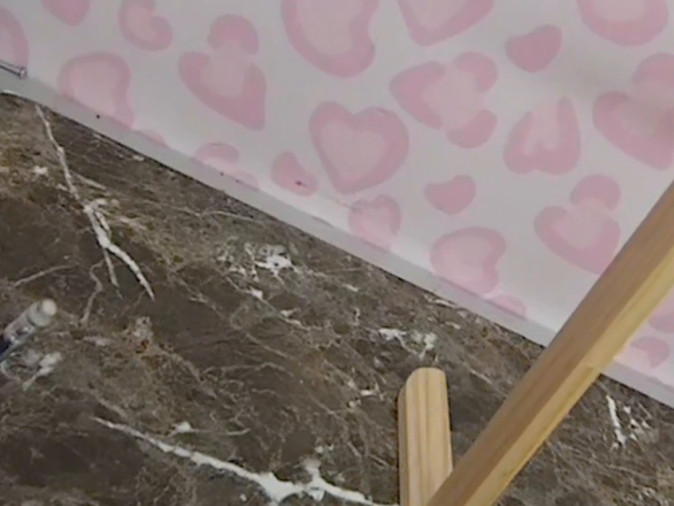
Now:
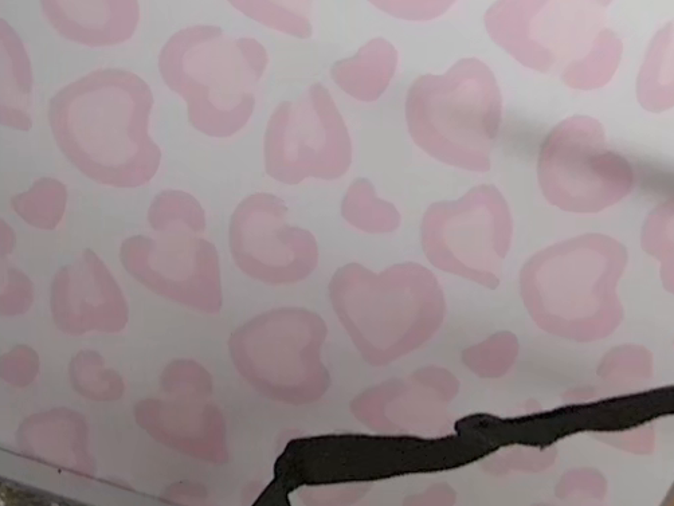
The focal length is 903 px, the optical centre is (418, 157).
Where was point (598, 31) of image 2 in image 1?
out of view
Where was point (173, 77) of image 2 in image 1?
out of view
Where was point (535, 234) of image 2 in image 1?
out of view
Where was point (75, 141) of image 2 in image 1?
out of view
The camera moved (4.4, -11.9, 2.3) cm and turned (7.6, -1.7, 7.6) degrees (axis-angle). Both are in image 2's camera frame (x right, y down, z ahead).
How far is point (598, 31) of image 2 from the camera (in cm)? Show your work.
Same point in image 1: out of view, so can't triangulate
Depth by eye ≈ 50.2 cm
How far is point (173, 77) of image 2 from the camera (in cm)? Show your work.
Same point in image 1: out of view, so can't triangulate
Depth by eye ≈ 52.7 cm
